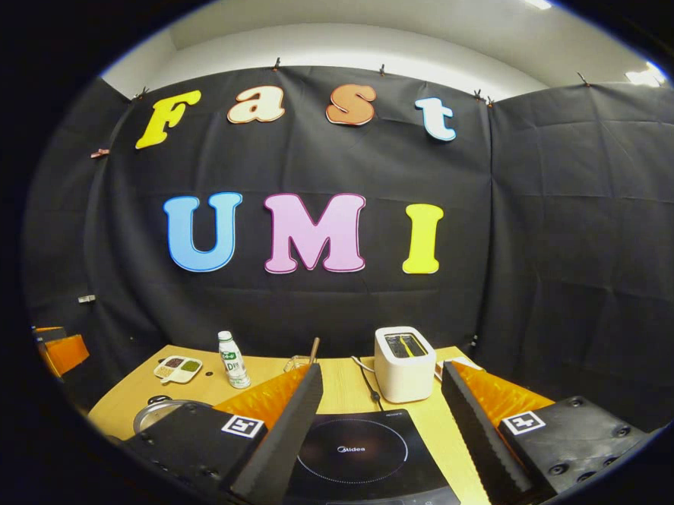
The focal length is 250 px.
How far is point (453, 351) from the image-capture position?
722 millimetres

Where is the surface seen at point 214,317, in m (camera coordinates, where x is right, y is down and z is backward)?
(-0.516, 0.293, -0.880)

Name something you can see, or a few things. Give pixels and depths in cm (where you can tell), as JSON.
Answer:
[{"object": "toaster", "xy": [405, 364], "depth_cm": 47.2}, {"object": "flat black induction cooktop", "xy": [364, 465]}, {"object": "black cord", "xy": [375, 396]}, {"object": "tray", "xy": [177, 368]}, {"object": "silver pot", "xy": [155, 415]}, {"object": "bottle", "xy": [228, 361], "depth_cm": 56.8}]

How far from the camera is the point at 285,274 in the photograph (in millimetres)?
894

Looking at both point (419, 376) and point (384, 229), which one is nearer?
point (419, 376)

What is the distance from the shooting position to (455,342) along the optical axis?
3.224 feet

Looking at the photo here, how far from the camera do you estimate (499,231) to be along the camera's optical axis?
931 mm

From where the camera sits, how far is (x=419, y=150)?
0.915 m

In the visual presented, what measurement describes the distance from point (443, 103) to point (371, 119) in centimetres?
44.3

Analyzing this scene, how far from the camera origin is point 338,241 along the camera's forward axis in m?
0.899

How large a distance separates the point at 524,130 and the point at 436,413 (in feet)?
4.425

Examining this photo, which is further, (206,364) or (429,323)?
(429,323)

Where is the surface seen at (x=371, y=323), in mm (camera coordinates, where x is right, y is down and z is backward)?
(131, 327, -937)

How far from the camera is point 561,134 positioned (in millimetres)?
580

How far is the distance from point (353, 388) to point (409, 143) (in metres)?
1.053

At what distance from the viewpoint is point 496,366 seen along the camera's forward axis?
2.744 ft

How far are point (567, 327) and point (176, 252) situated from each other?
5.121 ft

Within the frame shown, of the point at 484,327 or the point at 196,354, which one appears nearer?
the point at 196,354
